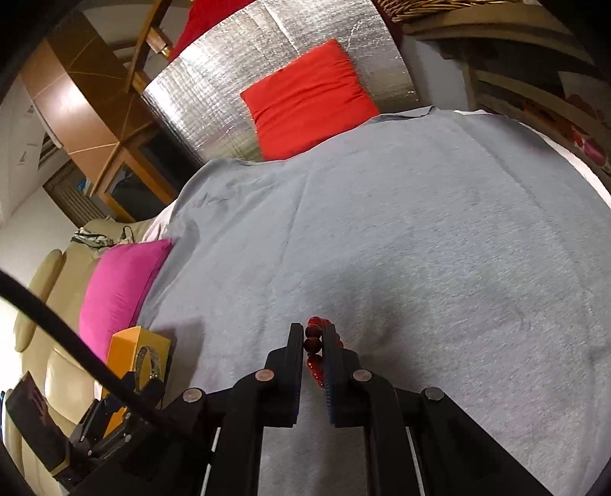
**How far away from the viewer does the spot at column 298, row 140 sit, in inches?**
25.0 in.

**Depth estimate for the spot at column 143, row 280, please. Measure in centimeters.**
46.1 cm.

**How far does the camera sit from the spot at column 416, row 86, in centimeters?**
62.5 cm.

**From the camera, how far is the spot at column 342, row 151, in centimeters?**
45.0 cm.

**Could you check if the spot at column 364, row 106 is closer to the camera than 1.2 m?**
Yes.

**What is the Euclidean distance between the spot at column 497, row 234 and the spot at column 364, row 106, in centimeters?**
58.8 cm.

